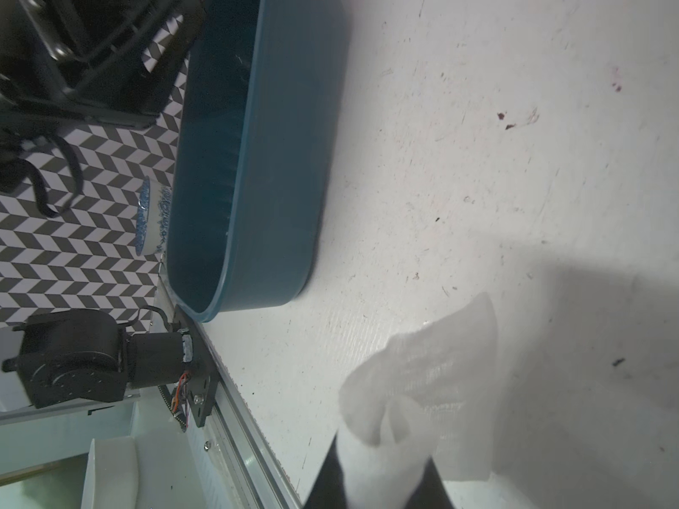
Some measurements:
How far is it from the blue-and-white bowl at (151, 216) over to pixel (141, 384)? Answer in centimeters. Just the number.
21.0
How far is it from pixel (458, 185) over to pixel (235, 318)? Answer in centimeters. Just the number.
24.6
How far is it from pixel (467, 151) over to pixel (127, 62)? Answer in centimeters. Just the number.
19.5
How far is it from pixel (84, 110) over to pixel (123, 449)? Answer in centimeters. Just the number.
59.5
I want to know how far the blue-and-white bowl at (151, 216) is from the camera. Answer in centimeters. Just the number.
42.3
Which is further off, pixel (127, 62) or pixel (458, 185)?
pixel (127, 62)
